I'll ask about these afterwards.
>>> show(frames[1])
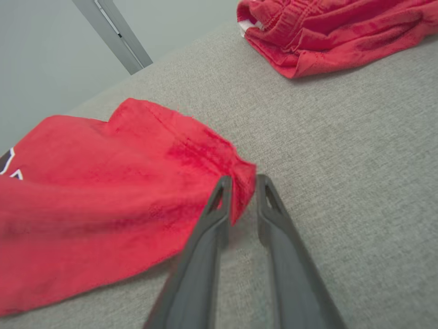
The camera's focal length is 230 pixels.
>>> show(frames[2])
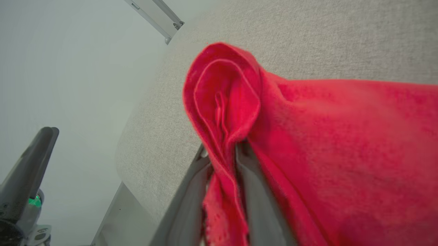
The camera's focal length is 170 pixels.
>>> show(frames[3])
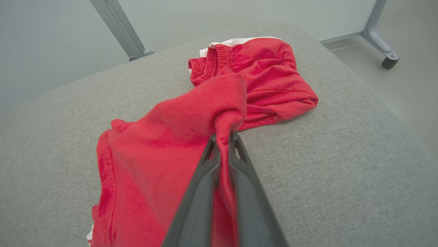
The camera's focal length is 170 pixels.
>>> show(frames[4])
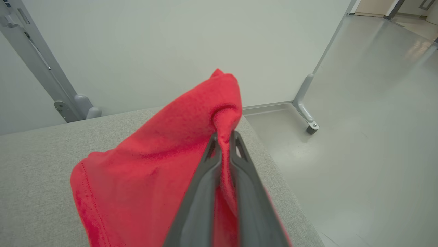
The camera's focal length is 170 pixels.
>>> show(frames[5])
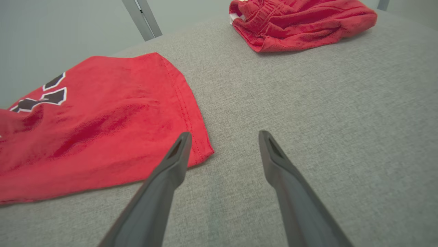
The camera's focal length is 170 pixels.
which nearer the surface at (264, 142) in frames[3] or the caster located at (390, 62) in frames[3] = surface at (264, 142) in frames[3]
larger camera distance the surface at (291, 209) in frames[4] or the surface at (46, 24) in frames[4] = surface at (46, 24) in frames[4]
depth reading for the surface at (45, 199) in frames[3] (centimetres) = 21.7
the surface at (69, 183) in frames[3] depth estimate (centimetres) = 22.4
